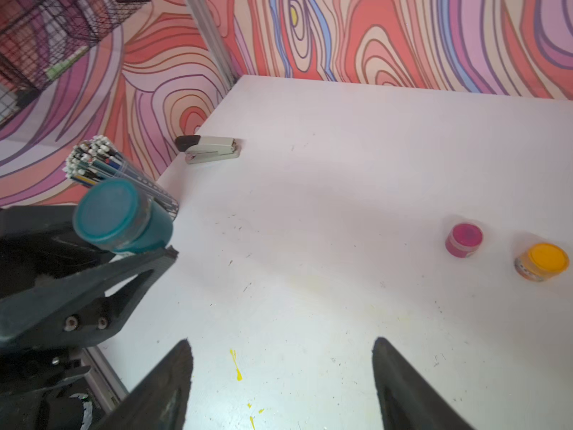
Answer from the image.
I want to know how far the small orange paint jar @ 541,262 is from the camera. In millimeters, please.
I'd say 268 millimeters.

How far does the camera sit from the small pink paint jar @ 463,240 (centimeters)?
I'd estimate 30.2 centimeters.

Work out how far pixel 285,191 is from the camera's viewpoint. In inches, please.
Roughly 18.4 inches.

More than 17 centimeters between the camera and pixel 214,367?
Yep.

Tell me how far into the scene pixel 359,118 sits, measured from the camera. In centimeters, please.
Around 50.0 centimeters.

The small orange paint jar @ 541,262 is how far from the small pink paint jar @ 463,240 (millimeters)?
Straight line: 71 millimeters.

